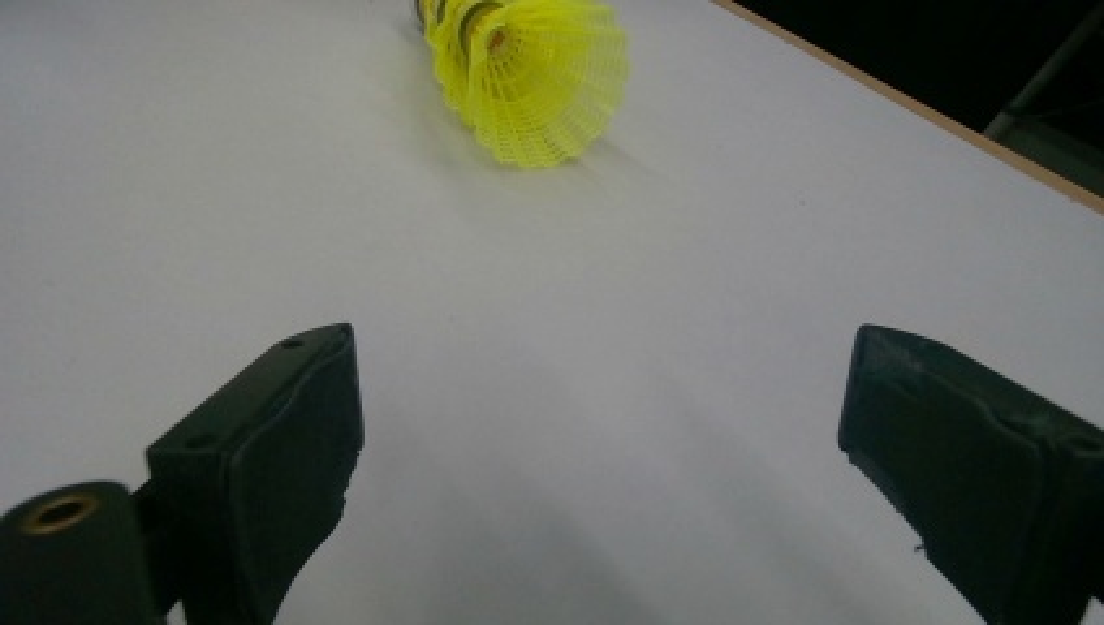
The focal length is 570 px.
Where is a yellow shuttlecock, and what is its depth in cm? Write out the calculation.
Pixel: (529, 61)
Edge pixels: (443, 83), (623, 83)
Apparent span = 623 - 443 = 180 px
Actual span ~ 7.1 cm
Distance from the camera = focal length * actual span / apparent span = 570 * 7.1 / 180 = 22.5 cm
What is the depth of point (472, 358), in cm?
15.7
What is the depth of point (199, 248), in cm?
16.3
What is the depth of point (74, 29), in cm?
22.3
